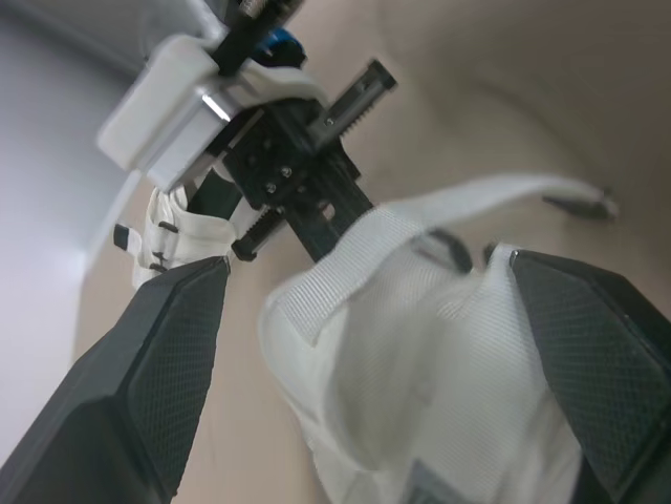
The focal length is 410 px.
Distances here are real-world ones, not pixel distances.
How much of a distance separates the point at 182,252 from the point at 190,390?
0.272 m

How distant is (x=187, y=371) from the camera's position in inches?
2.96

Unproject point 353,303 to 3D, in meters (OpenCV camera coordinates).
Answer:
(0.005, 0.014, 0.109)

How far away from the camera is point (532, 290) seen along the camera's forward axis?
3.59 inches

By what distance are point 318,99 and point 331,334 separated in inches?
5.09

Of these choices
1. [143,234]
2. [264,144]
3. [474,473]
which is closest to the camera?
[474,473]

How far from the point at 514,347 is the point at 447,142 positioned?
0.142 metres

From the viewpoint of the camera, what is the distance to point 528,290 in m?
0.093

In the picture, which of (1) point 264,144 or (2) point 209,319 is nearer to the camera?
(2) point 209,319

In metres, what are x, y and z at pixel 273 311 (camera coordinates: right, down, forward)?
(-0.018, 0.017, 0.117)

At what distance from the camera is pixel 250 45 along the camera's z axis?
137mm

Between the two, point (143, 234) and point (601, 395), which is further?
point (143, 234)

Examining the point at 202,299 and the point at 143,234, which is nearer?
the point at 202,299

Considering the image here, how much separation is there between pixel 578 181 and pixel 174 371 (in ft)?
0.512

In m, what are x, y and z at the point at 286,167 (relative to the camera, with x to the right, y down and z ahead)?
(-0.021, -0.035, 0.180)

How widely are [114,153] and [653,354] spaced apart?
0.144 meters

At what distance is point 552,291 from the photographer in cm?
8.5

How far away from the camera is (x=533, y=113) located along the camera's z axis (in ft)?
0.597

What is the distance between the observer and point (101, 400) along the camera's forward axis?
0.181 feet

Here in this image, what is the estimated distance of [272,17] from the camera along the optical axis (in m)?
0.135

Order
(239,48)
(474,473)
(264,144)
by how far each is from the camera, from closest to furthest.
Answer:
(474,473) < (239,48) < (264,144)

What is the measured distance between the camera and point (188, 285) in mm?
78

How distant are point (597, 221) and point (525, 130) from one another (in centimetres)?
5.5
